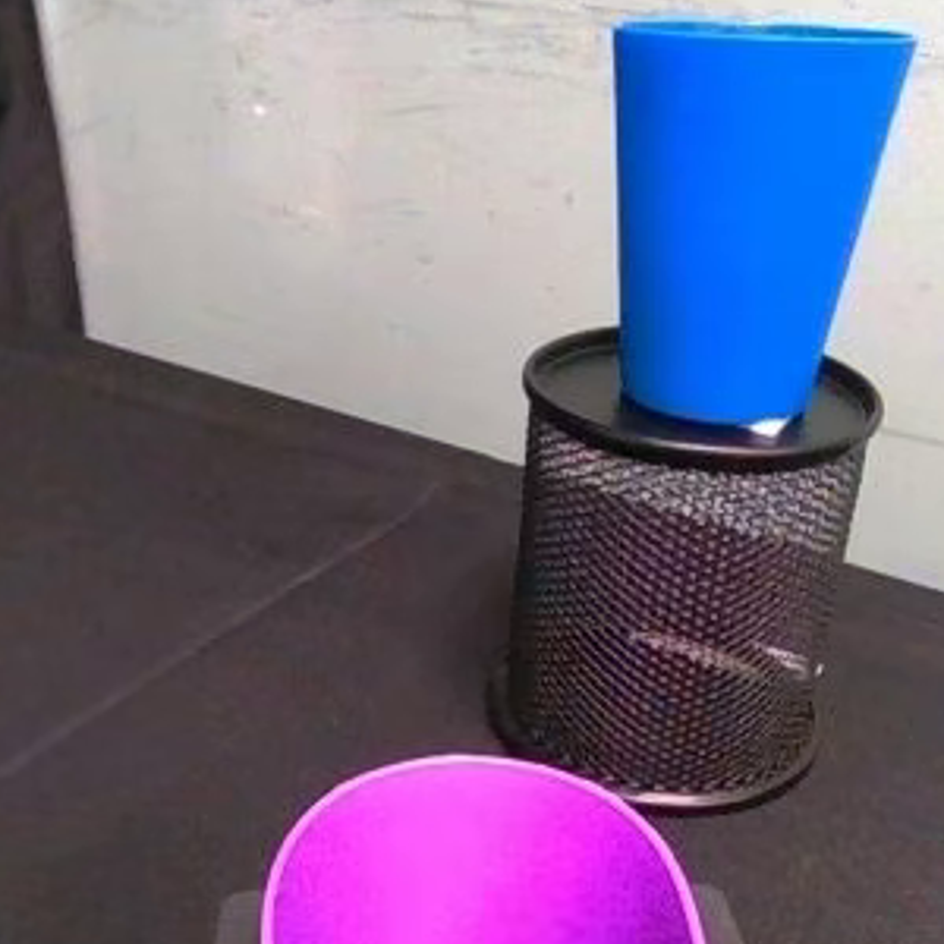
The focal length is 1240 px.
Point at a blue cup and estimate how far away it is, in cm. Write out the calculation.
Pixel: (750, 127)
Edges: (746, 421), (765, 25)
Size in pixels = √((765 - 746)² + (421 - 25)²) = 396 px
Actual size ≈ 8.4 cm
Depth = focal length × actual size / size in pixels = 1240 × 8.4 / 396 = 26.3 cm
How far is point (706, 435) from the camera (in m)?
0.27
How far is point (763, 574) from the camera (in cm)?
28.0
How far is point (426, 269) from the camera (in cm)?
83.1
